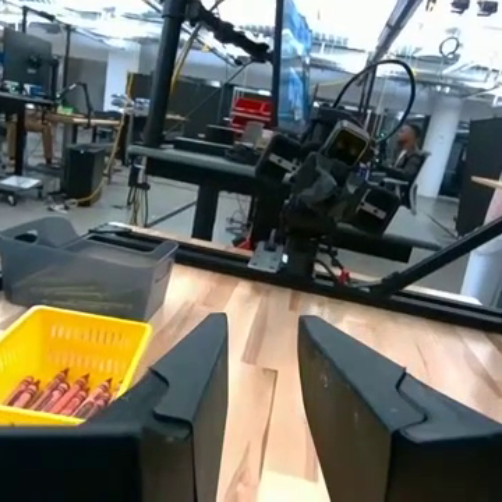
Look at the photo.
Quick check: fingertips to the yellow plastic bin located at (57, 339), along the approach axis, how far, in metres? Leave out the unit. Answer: 0.274
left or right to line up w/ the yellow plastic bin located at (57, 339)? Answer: left
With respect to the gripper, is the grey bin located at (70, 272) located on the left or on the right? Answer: left
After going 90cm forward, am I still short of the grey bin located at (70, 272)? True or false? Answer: false
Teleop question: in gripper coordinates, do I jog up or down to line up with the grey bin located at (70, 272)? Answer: down
